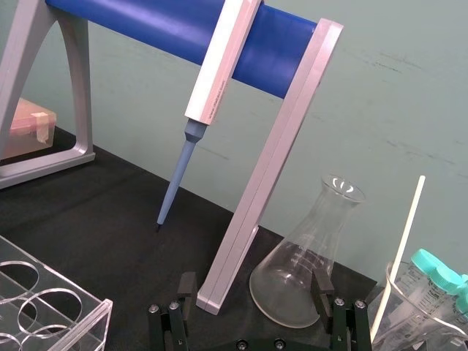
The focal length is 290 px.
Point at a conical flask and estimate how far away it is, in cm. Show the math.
Pixel: (281, 278)
Opposite edges: (275, 321), (331, 175)
Apparent size = √((331 - 275)² + (321 - 175)²) = 156 px
Actual size ≈ 15.5 cm
Depth = focal length × actual size / apparent size = 290 × 15.5 / 156 = 28.8 cm
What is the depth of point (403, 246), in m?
0.28
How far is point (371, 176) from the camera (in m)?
0.60
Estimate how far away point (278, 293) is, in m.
0.28
